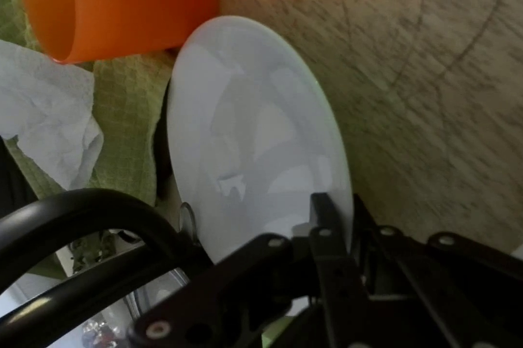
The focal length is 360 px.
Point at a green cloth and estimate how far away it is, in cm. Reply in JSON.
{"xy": [132, 76], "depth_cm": 24.6}
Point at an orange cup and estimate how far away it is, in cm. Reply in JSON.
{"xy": [85, 29], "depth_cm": 15.2}
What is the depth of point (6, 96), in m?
0.271
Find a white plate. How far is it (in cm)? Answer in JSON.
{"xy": [255, 143], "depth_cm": 22.4}
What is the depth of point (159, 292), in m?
0.307
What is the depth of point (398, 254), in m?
0.107
